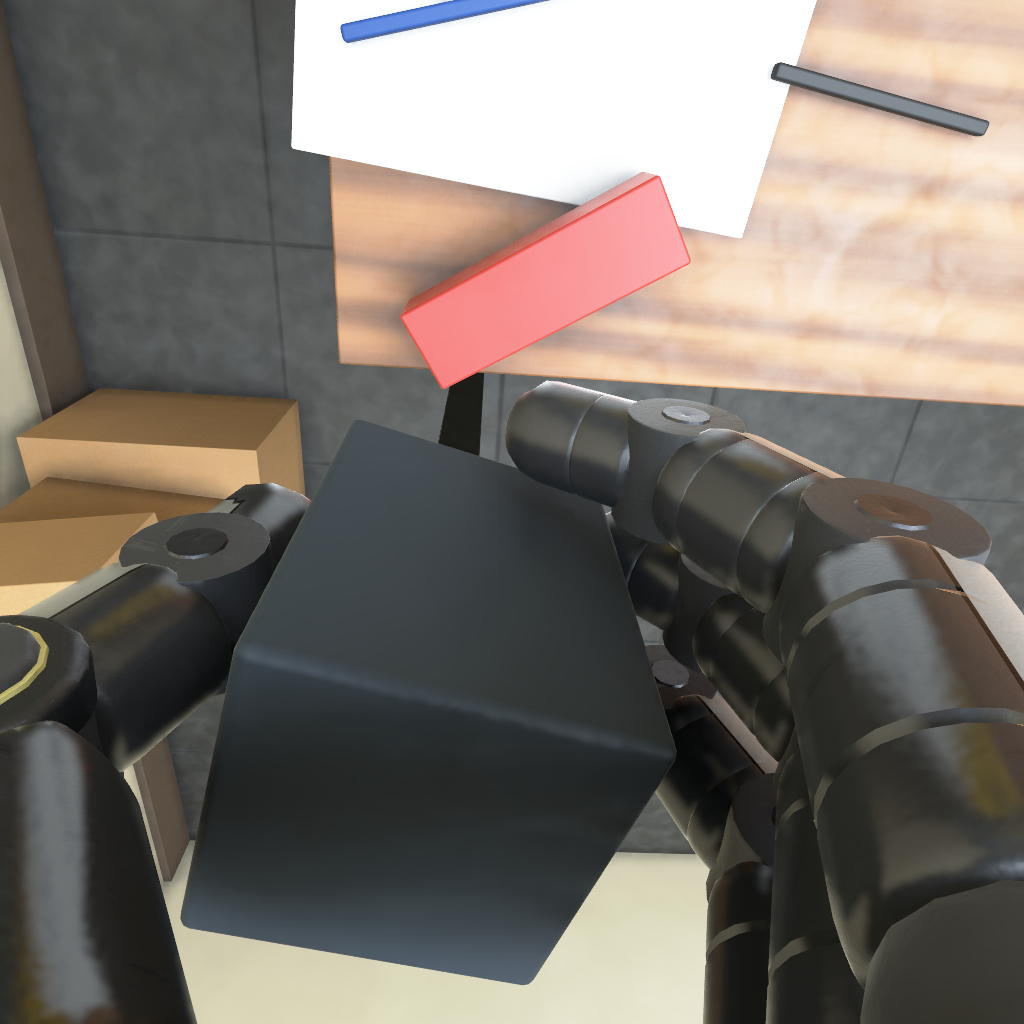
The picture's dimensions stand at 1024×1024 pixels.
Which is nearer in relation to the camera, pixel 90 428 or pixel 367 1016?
pixel 90 428

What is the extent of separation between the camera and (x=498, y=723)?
88mm

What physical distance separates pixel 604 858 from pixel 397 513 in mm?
65

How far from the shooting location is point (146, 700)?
10.3 cm

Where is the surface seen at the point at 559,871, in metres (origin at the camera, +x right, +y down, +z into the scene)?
(0.007, 0.054, 0.102)

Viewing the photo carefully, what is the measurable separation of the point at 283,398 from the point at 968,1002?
1334mm

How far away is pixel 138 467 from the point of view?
3.480 ft

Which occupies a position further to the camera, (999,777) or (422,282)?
(422,282)

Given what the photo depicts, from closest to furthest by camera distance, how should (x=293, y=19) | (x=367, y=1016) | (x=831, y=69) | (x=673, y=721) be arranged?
(x=673, y=721) < (x=831, y=69) < (x=293, y=19) < (x=367, y=1016)

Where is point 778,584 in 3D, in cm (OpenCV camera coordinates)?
(3.8, 1.0, 9.8)

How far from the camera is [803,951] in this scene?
75mm

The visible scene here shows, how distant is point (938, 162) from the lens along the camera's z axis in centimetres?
39.9

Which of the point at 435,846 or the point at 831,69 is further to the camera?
the point at 831,69

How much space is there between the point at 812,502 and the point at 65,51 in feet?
4.438

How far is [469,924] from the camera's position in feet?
0.355

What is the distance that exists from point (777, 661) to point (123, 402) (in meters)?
1.320

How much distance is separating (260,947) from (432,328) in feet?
5.727

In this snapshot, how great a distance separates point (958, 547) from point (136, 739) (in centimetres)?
11.7

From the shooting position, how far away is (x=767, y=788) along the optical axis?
12.5cm

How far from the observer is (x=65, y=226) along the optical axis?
1128mm

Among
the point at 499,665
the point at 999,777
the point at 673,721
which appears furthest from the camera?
the point at 673,721

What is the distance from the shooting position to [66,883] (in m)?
0.067

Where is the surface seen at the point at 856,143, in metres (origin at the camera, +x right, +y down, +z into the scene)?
(0.199, -0.213, 0.394)
